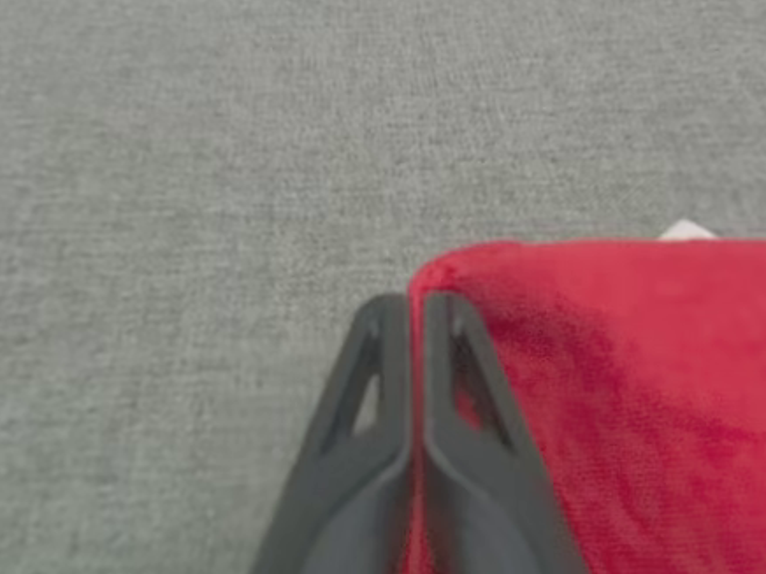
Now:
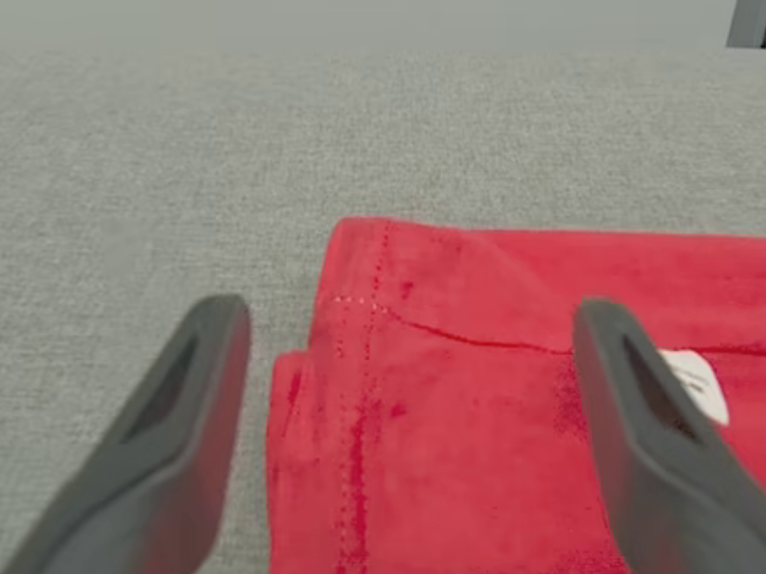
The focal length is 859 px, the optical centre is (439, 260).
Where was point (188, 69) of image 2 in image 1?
out of view
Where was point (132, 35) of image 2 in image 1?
out of view
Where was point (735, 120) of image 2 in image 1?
out of view
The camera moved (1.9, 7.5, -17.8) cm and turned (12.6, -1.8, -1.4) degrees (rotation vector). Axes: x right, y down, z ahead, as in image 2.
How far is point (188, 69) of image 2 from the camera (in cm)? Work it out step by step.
Match in image 1: out of view, so can't triangulate
Depth ≈ 36.7 cm
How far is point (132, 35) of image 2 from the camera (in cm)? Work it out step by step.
Match in image 1: out of view, so can't triangulate
Depth ≈ 71.8 cm
